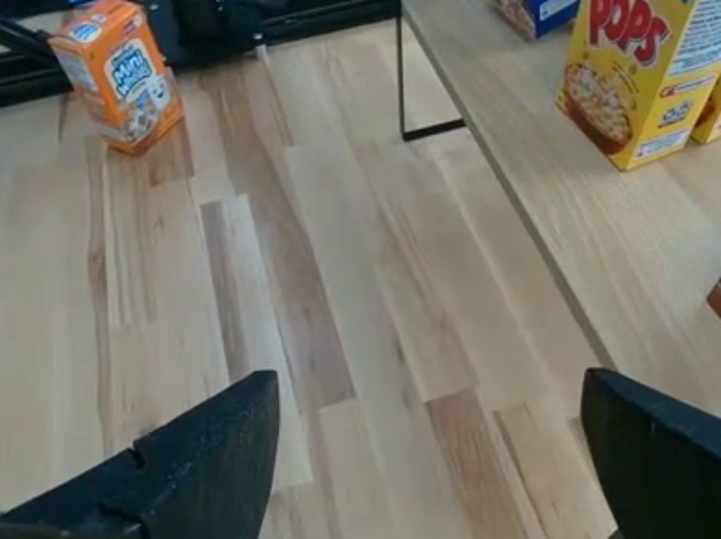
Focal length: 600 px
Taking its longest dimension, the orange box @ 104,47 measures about 12.7 cm.
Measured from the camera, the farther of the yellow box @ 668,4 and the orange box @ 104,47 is the orange box.
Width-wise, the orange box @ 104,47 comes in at 8.4 cm.
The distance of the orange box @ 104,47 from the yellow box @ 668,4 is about 44.8 cm.
